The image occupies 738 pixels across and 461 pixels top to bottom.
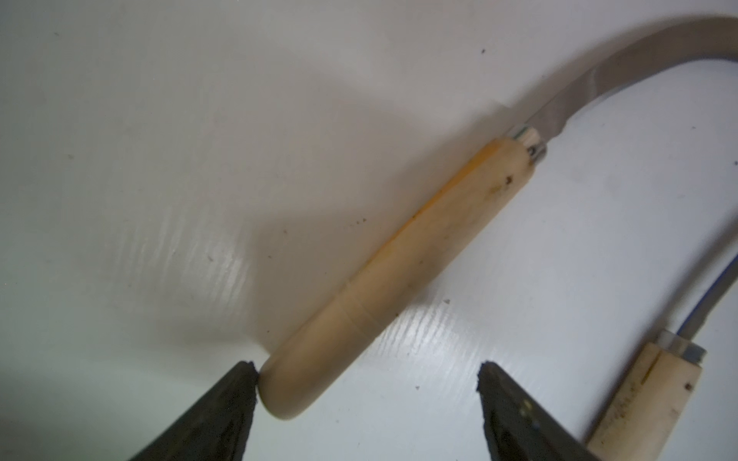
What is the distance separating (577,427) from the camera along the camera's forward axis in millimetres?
148

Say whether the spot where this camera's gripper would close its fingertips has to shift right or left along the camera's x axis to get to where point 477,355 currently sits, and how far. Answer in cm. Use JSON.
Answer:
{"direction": "right", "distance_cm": 5.4}

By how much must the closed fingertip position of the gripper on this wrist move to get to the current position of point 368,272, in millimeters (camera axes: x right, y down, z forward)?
(0, -35, 4)

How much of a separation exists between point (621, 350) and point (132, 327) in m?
0.24

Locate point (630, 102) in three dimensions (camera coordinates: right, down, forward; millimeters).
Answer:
(112, -51, 110)

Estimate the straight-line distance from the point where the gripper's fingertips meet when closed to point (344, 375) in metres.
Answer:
0.03

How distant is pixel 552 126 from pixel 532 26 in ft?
0.12

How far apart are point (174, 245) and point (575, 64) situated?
17.2 cm

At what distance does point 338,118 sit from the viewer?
0.10 metres

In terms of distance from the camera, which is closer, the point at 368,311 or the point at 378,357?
the point at 368,311

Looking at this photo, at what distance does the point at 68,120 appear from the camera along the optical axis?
0.09 metres

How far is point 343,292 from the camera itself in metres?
0.10

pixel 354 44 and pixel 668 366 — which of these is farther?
pixel 668 366

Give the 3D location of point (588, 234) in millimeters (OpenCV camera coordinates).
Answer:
(102, 2, 119)

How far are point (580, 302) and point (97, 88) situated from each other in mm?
215

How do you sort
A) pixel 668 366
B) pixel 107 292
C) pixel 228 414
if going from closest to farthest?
1. pixel 228 414
2. pixel 107 292
3. pixel 668 366

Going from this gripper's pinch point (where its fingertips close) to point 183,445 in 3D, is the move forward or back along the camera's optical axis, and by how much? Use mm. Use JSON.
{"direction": "back", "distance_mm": 34}

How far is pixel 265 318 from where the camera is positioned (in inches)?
4.39

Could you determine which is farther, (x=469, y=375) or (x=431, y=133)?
(x=469, y=375)

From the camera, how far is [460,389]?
13.2 centimetres

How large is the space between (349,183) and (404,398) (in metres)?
0.10

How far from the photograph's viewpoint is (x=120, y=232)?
95mm

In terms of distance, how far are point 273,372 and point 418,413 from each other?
0.08 meters

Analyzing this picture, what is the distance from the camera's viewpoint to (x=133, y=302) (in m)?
0.10

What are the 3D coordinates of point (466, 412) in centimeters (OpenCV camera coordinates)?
(5.2, 9.0, 13.5)

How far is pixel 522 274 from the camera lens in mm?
120

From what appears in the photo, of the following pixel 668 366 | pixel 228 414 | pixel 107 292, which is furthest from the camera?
pixel 668 366
